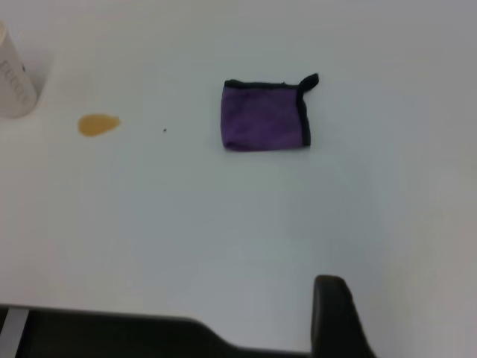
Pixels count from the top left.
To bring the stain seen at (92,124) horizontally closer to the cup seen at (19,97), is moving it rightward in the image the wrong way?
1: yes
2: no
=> 1
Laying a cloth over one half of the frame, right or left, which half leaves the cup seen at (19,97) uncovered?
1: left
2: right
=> 2
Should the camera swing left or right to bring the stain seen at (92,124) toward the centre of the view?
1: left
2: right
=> 1
